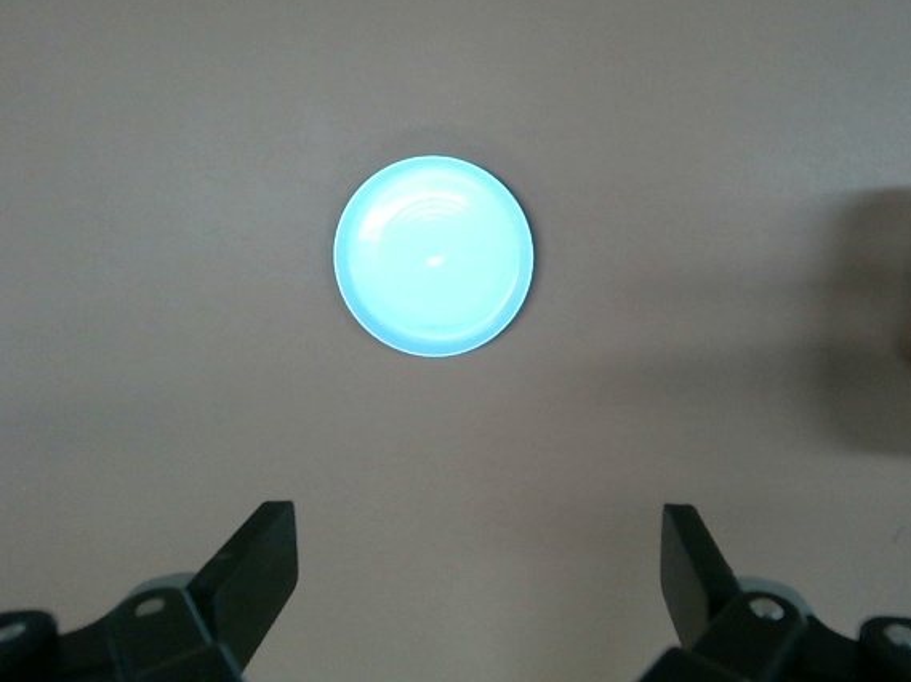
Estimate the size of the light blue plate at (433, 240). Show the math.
Physical span ≈ 18.4 cm
Opposite edges: (433, 157), (433, 356)
Span in the image = 356 - 157 = 199 px
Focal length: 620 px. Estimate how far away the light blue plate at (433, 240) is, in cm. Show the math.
Depth = focal length · physical span / span in the image = 620 · 18.4 / 199 = 57.3 cm
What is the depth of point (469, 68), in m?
0.571
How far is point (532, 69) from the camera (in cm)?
56.9
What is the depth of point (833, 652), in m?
0.101
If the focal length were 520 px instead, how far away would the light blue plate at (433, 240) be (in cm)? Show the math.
Depth = focal length · physical span / span in the image = 520 · 18.4 / 199 = 48.1 cm
